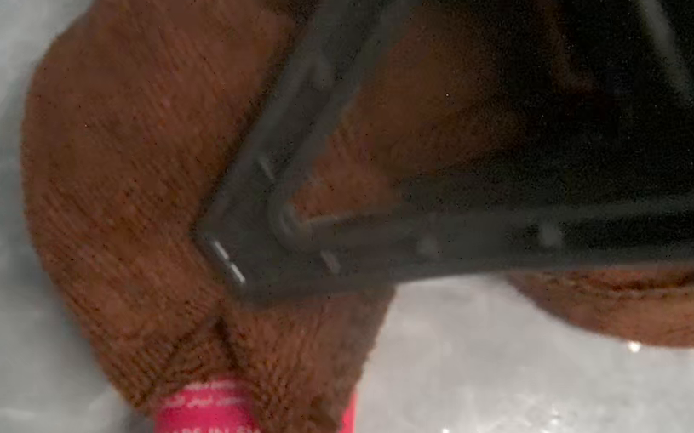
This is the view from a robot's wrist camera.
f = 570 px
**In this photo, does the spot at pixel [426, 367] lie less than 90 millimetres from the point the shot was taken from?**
no

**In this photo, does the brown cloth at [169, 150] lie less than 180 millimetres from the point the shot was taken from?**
yes

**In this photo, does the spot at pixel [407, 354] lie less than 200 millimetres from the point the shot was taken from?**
yes

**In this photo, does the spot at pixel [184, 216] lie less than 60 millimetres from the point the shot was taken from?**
no

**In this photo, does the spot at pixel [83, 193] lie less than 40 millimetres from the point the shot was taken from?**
no

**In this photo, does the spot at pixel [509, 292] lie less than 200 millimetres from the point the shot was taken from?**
yes

